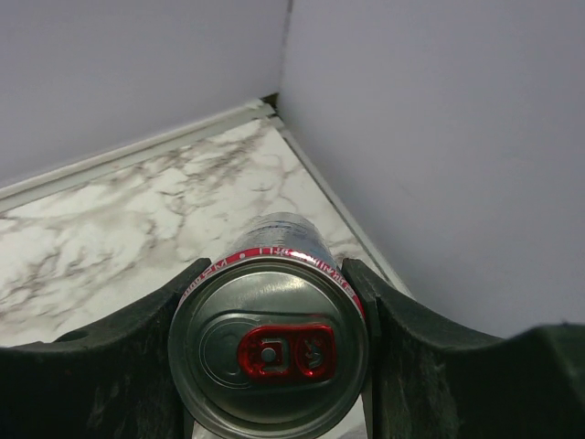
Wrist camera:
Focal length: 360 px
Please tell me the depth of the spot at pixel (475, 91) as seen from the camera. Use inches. 11.5 in.
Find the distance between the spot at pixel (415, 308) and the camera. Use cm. 9.3 cm.
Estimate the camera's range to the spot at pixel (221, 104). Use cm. 51.8 cm.
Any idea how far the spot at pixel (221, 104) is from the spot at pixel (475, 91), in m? 0.345 m.
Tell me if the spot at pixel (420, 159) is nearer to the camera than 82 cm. Yes.
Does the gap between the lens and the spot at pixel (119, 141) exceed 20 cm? Yes.
